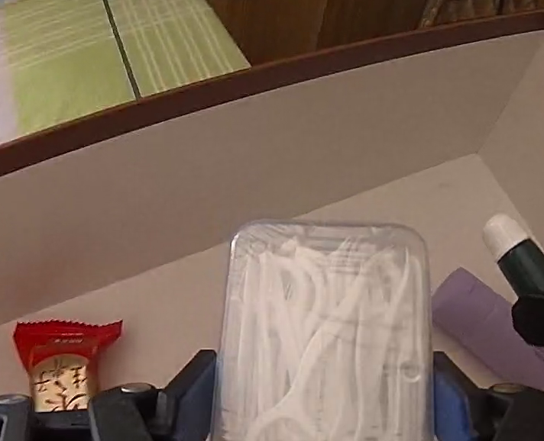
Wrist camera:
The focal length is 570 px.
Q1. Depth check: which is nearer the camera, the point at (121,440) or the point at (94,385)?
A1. the point at (121,440)

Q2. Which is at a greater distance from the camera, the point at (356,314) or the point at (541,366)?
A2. the point at (541,366)

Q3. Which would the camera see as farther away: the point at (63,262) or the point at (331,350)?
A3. the point at (63,262)

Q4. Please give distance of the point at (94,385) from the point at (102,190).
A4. 8.0 cm

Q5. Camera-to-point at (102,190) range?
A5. 19.5 cm

